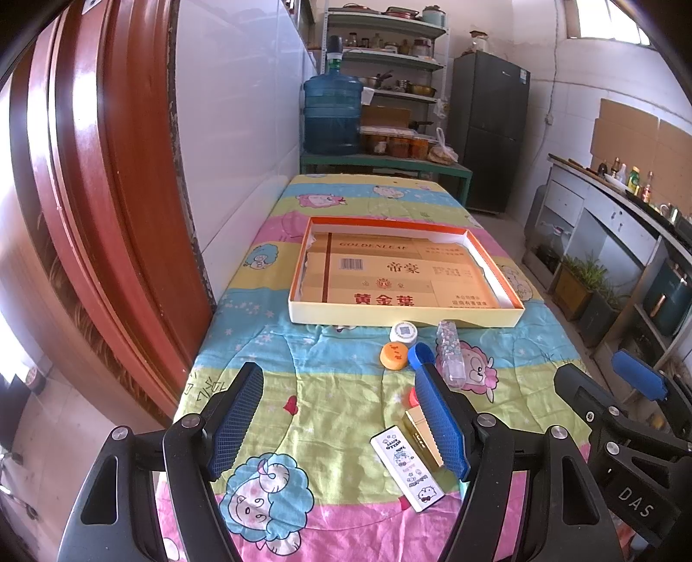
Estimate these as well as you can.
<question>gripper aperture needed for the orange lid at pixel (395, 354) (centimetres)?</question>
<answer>I'd put it at 2.8 centimetres.</answer>
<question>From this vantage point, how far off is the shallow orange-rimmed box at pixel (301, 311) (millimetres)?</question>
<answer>The shallow orange-rimmed box at pixel (301, 311) sits about 290 millimetres away.</answer>
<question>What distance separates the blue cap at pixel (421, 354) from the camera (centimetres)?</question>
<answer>About 25.9 centimetres.</answer>
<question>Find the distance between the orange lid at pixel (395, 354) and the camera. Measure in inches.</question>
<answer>About 10.4 inches.</answer>
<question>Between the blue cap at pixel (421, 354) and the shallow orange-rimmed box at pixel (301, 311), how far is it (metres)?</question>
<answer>approx 0.136 metres</answer>
